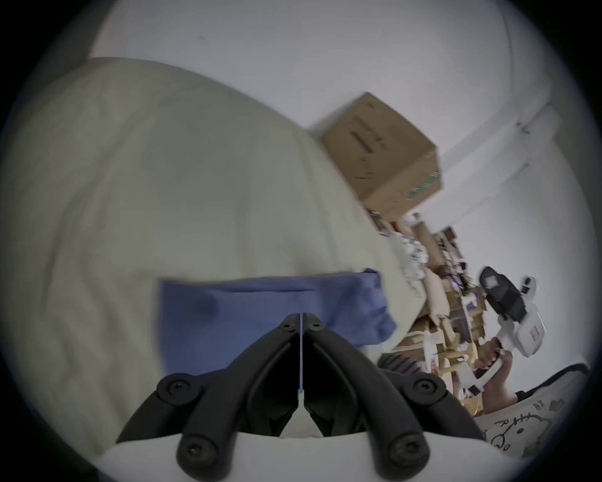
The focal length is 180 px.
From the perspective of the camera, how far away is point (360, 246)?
22.26 inches

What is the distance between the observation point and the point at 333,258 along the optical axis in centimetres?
41.0

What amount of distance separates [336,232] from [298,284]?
251 mm

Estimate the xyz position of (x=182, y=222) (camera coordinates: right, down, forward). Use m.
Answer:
(-0.161, -0.027, 0.206)

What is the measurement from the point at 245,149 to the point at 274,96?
2.110 feet

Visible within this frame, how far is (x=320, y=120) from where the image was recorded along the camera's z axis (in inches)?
38.01

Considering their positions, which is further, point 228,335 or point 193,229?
point 193,229

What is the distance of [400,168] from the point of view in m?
0.74

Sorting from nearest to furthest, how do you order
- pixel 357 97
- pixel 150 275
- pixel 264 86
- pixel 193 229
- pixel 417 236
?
pixel 150 275 → pixel 193 229 → pixel 264 86 → pixel 357 97 → pixel 417 236

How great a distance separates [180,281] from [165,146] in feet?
0.84

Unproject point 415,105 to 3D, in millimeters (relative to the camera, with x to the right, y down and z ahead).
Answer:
(894, -1066, 931)

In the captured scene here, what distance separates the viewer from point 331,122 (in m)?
1.00

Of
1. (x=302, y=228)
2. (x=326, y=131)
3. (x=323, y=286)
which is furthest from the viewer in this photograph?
(x=326, y=131)

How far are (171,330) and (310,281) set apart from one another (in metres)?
0.23

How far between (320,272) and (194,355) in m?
0.26

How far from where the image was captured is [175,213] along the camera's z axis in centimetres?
20.4

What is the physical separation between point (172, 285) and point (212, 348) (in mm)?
80

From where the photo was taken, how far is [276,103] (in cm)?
78.8

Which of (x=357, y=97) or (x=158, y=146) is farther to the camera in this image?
(x=357, y=97)

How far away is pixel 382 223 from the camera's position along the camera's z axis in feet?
3.30

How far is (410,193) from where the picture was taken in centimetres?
86.2

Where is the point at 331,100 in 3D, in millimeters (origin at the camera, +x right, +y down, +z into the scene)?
(184, -857, 852)

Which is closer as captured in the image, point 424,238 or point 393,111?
point 393,111
